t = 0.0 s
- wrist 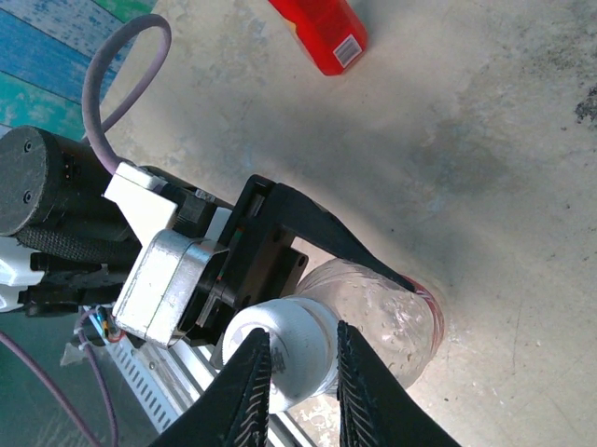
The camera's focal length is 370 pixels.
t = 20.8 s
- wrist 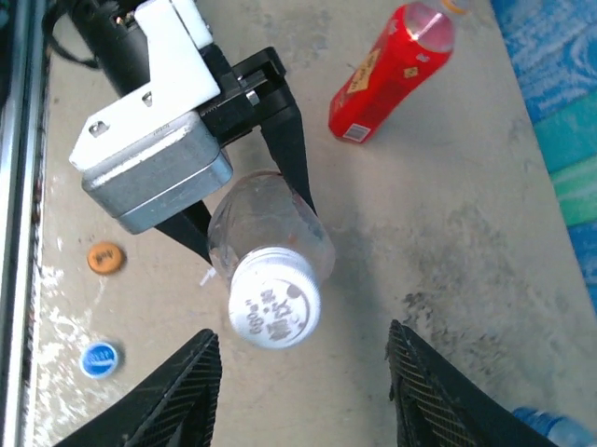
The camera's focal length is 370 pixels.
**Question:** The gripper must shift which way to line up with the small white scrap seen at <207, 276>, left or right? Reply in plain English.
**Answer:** Compared with the jaws, the small white scrap seen at <207, 276> is off to the left.

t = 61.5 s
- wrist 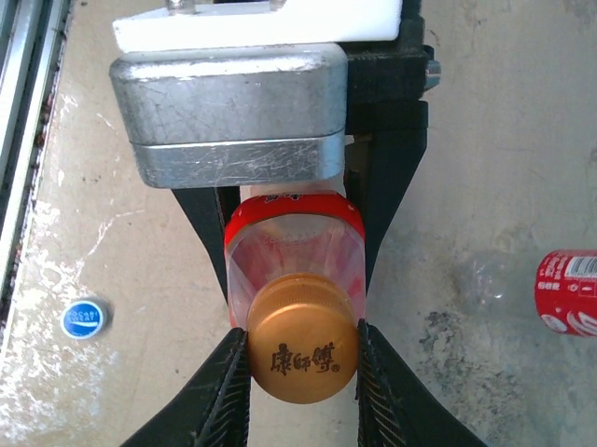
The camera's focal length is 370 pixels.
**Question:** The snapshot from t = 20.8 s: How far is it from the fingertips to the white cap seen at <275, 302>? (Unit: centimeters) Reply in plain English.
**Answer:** The distance separating the white cap seen at <275, 302> from the fingertips is 2 cm.

